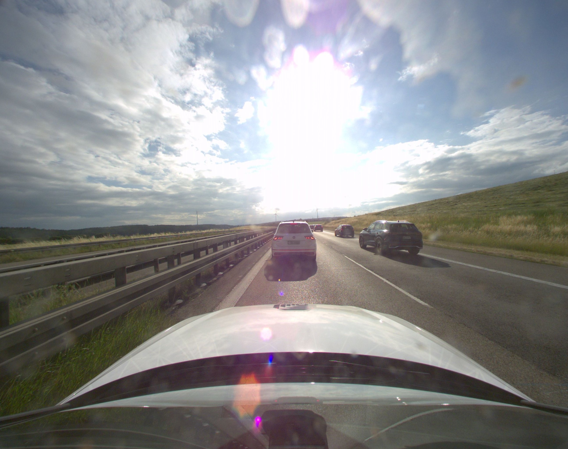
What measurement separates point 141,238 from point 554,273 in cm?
2871

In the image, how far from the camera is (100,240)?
19163mm

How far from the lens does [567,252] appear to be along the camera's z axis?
9.67 m

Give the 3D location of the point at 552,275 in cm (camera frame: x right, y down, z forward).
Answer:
(755, 146, 605)

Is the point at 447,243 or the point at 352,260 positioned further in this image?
the point at 447,243

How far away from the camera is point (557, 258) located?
8860 mm

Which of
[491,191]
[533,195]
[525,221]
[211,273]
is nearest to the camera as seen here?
[211,273]

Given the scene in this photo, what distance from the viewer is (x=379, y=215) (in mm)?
76839

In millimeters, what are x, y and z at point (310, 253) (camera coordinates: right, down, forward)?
(851, 1132, 7987)

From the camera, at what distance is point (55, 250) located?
48.1 feet

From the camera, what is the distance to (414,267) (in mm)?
7207

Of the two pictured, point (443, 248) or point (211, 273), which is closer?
point (211, 273)

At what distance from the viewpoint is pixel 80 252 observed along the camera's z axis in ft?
53.3

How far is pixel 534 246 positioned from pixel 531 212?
16689 millimetres

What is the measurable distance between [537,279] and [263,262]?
316 inches

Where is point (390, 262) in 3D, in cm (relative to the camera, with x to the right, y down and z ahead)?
(391, 148, 814)

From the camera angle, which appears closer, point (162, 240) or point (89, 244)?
point (89, 244)

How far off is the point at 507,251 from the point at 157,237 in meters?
30.5

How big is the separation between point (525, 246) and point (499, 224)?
12260 mm

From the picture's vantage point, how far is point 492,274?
20.2 ft

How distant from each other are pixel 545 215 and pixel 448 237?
1093 centimetres

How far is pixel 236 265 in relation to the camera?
8.36 metres

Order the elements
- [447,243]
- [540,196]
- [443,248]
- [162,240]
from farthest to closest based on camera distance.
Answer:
[540,196], [162,240], [447,243], [443,248]
